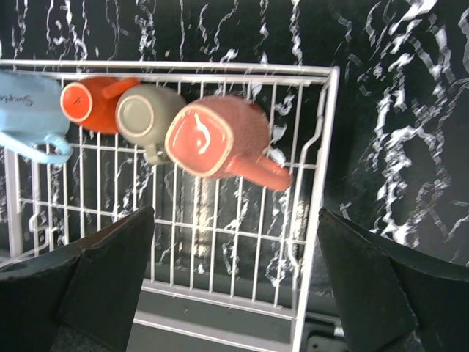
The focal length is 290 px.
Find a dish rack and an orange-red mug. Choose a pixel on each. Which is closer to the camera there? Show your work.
Dish rack: pixel (47, 196), depth ≈ 44.0 cm
Orange-red mug: pixel (89, 99), depth ≈ 28.1 cm
Compare the depths: 28.1 < 44.0
Closer: orange-red mug
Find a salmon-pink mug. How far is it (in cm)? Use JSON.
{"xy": [218, 136], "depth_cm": 20.7}
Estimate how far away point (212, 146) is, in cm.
20.9
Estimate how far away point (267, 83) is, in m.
0.338
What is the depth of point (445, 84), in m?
0.296
